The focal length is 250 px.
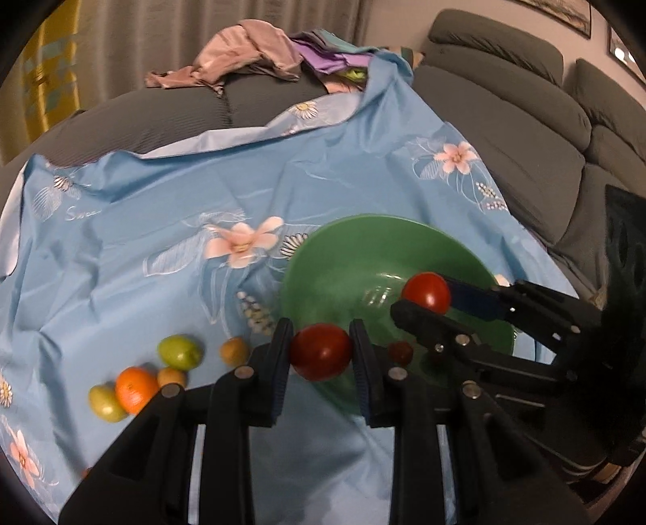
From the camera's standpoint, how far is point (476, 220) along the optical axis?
42.6 centimetres

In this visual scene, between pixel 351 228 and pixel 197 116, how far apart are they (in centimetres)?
45.2

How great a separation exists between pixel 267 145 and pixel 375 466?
58.8 cm

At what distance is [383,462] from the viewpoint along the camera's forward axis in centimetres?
15.4

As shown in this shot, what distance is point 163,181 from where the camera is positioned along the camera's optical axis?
15.99 inches

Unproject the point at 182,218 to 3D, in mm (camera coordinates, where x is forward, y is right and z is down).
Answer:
(332, -218, -71)

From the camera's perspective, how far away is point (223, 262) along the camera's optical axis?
0.812 ft

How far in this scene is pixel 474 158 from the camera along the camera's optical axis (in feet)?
1.606

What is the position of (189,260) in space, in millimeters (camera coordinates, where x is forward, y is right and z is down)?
(259, -157, -5)

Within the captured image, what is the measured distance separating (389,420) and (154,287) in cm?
27.6

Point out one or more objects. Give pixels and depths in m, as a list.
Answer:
- green bowl (323, 259): 0.240 m

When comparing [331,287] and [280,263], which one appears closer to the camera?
[331,287]

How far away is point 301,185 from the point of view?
0.416m

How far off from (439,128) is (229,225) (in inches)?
24.14

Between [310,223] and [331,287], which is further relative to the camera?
[310,223]

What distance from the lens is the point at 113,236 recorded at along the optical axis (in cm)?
28.8

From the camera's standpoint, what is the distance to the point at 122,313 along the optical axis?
0.213 metres

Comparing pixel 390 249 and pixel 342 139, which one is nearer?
pixel 390 249
